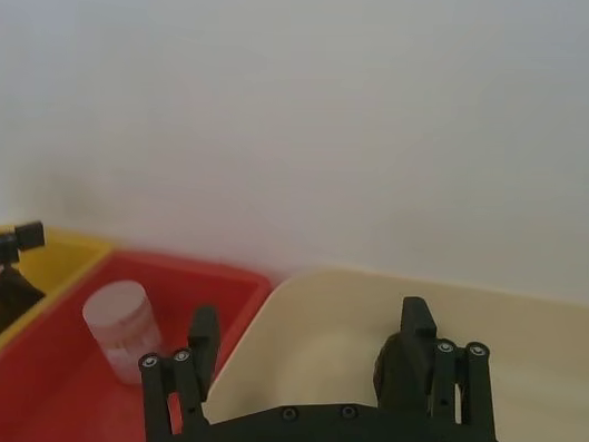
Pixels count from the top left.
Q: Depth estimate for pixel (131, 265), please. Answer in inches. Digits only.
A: 16.6
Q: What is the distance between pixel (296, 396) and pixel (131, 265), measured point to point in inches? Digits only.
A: 7.9
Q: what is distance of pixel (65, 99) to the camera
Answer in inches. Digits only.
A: 15.2
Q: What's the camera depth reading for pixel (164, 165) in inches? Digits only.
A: 15.2
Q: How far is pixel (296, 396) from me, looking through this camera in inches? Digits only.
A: 13.9
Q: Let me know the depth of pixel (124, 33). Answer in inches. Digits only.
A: 12.9
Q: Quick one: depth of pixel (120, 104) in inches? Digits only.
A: 14.4
